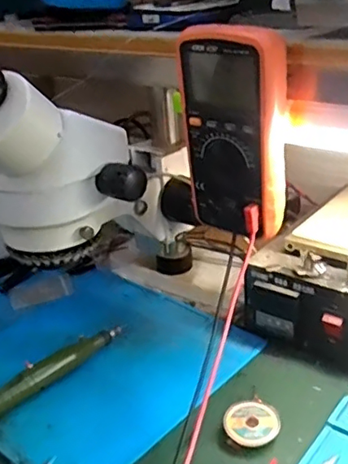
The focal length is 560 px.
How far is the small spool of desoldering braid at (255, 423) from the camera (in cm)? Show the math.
Opposite edges: (222, 423), (281, 423)
Physical size ~ 4.9 cm
Apparent size = 281 - 222 = 59 px
Distance = focal length * physical size / apparent size = 560 * 4.9 / 59 = 46.5 cm
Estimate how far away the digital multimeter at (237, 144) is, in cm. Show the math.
Opposite edges: (233, 24), (233, 233)
Physical size ~ 18.2 cm
Apparent size = 233 - 24 = 209 px
Distance = focal length * physical size / apparent size = 560 * 18.2 / 209 = 48.8 cm
